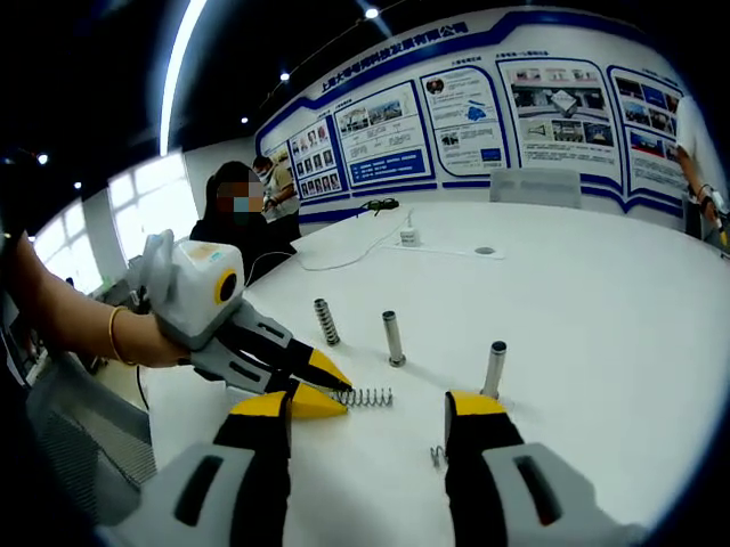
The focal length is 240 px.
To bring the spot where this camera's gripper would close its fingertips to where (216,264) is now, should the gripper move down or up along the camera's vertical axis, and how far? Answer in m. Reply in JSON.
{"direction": "up", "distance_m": 0.073}

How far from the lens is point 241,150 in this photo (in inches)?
149.83

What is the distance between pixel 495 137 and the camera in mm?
1547

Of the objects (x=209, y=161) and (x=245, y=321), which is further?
(x=209, y=161)

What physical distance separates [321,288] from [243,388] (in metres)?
0.291

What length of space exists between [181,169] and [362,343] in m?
4.900

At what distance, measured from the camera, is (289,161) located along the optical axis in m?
3.461

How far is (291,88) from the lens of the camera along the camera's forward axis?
2.641 meters

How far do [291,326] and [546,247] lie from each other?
0.497m

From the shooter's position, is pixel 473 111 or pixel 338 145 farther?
pixel 338 145

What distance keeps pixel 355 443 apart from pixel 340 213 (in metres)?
3.352

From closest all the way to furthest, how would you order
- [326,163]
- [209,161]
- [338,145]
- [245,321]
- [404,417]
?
[404,417], [245,321], [338,145], [326,163], [209,161]

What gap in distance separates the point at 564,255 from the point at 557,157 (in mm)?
1733

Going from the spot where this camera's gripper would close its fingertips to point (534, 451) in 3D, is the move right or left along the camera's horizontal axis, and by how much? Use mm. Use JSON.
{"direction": "right", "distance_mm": 40}

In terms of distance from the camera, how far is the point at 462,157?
6.069ft

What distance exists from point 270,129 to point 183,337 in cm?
456.2

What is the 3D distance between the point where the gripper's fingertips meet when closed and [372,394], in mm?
79

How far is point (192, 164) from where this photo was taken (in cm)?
316.0

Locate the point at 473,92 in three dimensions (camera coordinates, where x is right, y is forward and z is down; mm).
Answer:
(895, 1428, -1622)

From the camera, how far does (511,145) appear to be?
149.2cm

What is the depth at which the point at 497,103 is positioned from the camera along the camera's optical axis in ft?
4.439

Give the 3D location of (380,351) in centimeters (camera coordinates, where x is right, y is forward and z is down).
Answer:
(1.2, 24.7, 7.4)

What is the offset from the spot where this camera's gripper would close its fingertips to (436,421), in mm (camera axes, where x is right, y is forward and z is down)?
(47, 32, 45)

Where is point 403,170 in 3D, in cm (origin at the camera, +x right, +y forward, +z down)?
(35.8, 232.4, -118.0)

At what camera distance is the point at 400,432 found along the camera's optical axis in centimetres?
15.5

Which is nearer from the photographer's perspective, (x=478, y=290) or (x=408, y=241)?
(x=478, y=290)

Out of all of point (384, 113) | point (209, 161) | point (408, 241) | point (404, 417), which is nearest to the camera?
point (404, 417)
